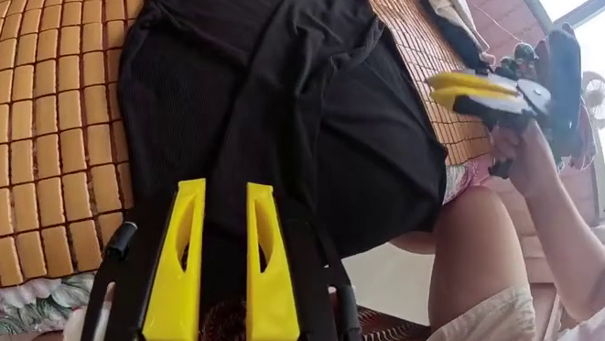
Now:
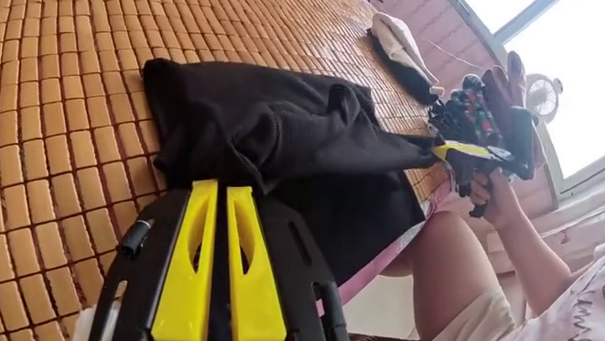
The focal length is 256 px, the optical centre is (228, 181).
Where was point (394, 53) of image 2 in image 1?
[440, 8]
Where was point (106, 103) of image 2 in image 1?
[103, 5]
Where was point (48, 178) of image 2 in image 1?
[36, 64]
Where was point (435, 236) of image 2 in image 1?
[466, 214]
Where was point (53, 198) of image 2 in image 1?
[36, 80]
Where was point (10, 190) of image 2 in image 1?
[2, 74]
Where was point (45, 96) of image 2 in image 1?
[49, 2]
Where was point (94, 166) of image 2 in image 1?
[79, 55]
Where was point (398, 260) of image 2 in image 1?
[420, 236]
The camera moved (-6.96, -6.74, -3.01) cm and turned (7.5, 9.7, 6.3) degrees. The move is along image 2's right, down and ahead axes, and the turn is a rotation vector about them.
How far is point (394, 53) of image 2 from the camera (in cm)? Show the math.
In image 1: (440, 8)
Lens distortion: too large to triangulate
Estimated depth: about 65.8 cm
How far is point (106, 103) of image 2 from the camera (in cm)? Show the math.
In image 1: (103, 5)
Lens distortion: too large to triangulate
Estimated depth: about 26.3 cm
